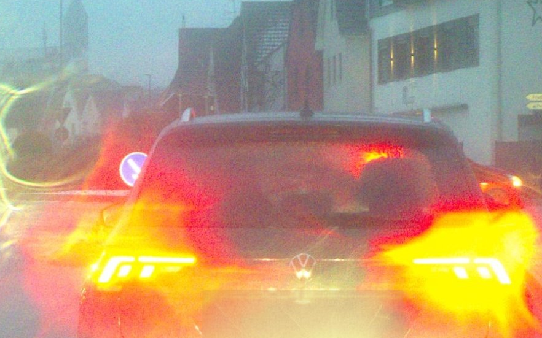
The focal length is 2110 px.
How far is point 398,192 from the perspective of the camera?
776 centimetres

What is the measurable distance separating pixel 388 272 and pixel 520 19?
62.1 meters

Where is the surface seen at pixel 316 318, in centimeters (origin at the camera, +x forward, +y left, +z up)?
(766, -16, -54)

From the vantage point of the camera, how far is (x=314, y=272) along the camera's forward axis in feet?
25.2

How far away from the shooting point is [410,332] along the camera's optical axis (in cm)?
771

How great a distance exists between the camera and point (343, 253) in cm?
773

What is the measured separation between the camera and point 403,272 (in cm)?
768

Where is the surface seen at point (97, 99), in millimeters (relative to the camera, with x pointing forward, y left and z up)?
(25801, 2125, 850)

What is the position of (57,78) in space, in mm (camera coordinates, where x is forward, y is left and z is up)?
(25712, 2606, 1102)

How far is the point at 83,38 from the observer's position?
2578 centimetres

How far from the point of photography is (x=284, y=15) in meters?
7.75

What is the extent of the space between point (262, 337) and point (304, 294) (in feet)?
0.74

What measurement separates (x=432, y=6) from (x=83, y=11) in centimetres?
5211

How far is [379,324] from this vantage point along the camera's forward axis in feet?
25.2

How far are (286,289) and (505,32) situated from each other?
62096mm

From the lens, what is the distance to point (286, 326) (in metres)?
7.65
